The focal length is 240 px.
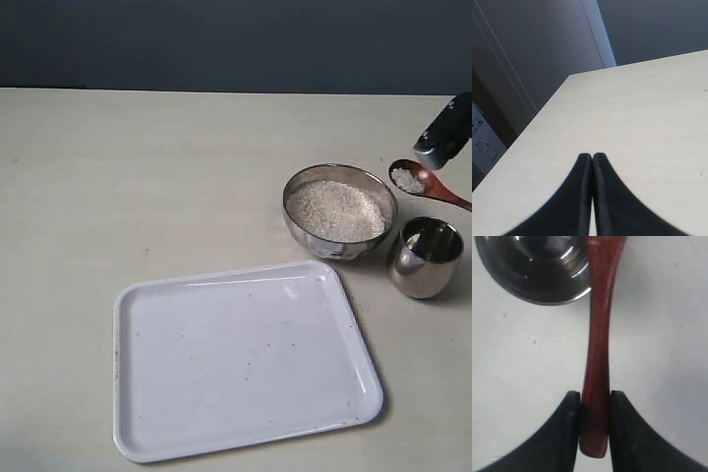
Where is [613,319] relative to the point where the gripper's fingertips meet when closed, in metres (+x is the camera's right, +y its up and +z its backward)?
(0.020, 0.060, -0.115)

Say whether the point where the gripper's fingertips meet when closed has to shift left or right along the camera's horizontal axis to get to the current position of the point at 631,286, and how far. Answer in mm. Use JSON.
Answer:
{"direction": "right", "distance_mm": 36}

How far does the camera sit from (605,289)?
93 mm

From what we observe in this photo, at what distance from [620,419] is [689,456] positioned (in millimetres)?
360

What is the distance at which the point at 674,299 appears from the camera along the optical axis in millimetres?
235

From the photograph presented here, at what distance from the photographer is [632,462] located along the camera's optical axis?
6.4 cm

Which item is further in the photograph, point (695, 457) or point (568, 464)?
point (695, 457)

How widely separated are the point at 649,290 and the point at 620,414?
163mm

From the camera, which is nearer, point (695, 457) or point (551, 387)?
point (551, 387)

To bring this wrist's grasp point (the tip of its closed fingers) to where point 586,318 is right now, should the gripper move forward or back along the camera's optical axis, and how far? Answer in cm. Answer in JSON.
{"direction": "forward", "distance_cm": 10.8}

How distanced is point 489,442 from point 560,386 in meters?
0.114

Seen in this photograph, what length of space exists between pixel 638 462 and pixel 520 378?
0.210 metres

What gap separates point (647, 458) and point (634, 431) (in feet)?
0.051

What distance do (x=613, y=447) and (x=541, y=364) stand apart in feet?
0.534

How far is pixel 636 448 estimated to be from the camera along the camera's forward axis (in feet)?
0.234

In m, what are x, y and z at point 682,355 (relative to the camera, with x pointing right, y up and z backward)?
(0.106, -0.001, -0.276)

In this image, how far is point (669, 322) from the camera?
0.249m

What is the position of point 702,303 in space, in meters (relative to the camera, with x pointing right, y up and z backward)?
(0.115, 0.052, -0.243)

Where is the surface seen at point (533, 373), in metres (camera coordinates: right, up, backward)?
(-0.059, -0.021, -0.256)

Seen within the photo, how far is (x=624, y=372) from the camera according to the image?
276mm

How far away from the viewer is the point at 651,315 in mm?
240

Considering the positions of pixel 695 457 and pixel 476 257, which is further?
pixel 695 457

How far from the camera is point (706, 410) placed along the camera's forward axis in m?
0.336

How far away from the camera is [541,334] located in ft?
0.760

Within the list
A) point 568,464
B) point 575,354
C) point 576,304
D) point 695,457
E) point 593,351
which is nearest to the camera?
point 568,464

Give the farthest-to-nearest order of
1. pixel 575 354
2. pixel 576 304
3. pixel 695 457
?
1. pixel 695 457
2. pixel 575 354
3. pixel 576 304

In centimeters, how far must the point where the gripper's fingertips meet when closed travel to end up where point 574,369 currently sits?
14.1
